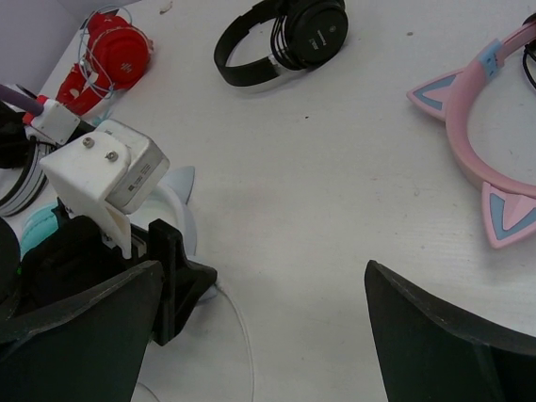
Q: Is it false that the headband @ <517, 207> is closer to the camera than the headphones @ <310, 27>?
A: no
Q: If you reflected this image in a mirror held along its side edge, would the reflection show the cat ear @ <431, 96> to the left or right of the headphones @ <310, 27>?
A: left
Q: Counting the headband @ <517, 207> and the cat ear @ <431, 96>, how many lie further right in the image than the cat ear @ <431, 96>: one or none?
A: one
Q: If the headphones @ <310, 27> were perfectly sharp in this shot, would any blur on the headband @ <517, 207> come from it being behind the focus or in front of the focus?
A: in front of the focus
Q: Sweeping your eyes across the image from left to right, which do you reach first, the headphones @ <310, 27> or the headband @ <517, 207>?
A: the headphones
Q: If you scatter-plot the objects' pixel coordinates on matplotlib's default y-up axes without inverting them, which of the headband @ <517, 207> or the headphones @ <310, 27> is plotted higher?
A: the headband
